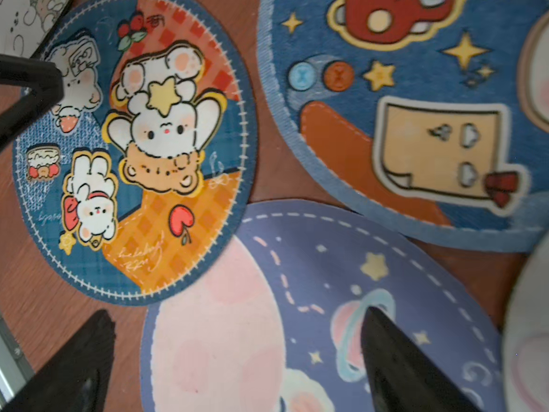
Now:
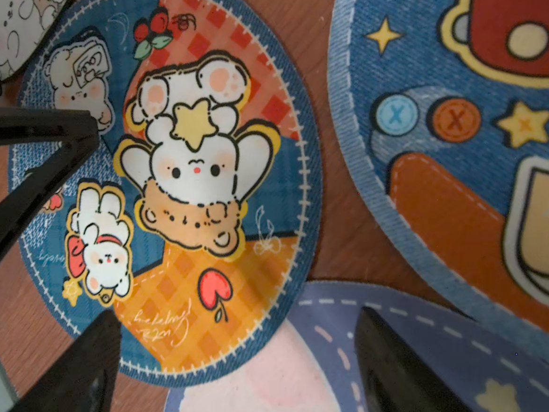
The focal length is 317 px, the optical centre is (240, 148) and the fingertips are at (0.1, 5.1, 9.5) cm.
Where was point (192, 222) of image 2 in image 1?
[163, 172]
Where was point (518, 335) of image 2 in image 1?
[384, 219]
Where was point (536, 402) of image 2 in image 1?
[397, 262]
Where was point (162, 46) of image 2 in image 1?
[139, 40]
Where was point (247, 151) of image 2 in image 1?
[203, 112]
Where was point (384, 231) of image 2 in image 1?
[298, 159]
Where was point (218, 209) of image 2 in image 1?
[182, 159]
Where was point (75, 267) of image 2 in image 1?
[70, 222]
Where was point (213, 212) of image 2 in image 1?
[179, 162]
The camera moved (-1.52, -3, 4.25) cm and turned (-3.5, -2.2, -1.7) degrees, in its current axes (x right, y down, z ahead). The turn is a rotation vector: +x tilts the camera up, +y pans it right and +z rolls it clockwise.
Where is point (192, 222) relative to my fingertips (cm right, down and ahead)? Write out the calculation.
Match in image 1: (163, 172)
Lens distortion: small
With the camera's turn undone = (163, 172) rotated by (3.5, 2.2, 1.7) degrees = (176, 150)
Shift in y = 150 - 222 = -72 px
Pixels from centre = 150 - 148 = 2 px
Depth = (focal length * move down - pixels from centre * move ahead) / shift = (317 * (-3) - 2 * 4.25) / (-72) = (-951 - 8.5) / (-72) = -959.5 / (-72) = 13.3 cm
Right of the camera ≈ -2.0 cm
Down from the camera ≈ 2.9 cm
From the fingertips = (right, down, depth) - fingertips = (-2.0, 2.9, 13.3) - (0.1, 5.1, 9.5) = (-2.1, -2.2, 3.8) cm
Would closing now pinch that exact spot? no
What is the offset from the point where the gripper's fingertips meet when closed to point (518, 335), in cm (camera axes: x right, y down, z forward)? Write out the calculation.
Match in image 1: (384, 219)
Lens distortion: small
With the camera's turn undone = (384, 219) rotated by (3.5, 2.2, 1.7) degrees = (395, 204)
Shift in y = 204 - 335 = -131 px
Pixels from centre = 204 - 148 = 56 px
Depth = (focal length * move down - pixels from centre * move ahead) / shift = (317 * (-3) - 56 * 4.25) / (-131) = (-951 - 238) / (-131) = -1189 / (-131) = 9.1 cm
Right of the camera ≈ 8.0 cm
Down from the camera ≈ 5.0 cm
From the fingertips = (right, down, depth) - fingertips = (8.0, 5.0, 9.1) - (0.1, 5.1, 9.5) = (7.9, -0.1, -0.4) cm
Would closing now pinch that exact spot? no
